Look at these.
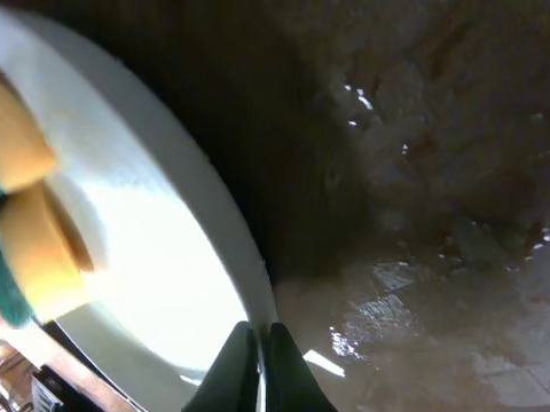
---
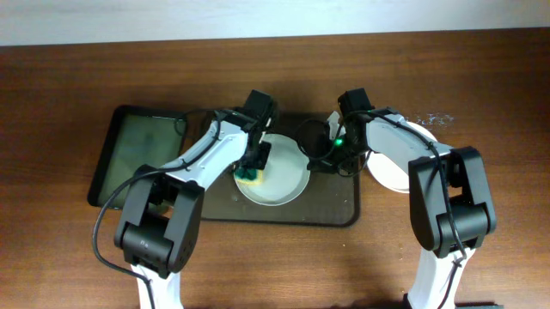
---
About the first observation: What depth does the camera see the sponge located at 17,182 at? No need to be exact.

Approx. 15 cm.

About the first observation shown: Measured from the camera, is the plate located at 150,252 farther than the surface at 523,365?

Yes.

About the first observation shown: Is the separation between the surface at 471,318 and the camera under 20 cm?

Yes.

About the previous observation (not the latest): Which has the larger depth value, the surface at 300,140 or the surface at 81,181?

The surface at 81,181.

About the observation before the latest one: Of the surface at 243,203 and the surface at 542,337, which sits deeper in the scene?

The surface at 243,203.

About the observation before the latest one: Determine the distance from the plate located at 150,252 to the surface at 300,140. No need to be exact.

Approx. 9 cm.

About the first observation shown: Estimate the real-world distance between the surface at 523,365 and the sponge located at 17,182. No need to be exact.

Approx. 18 cm.

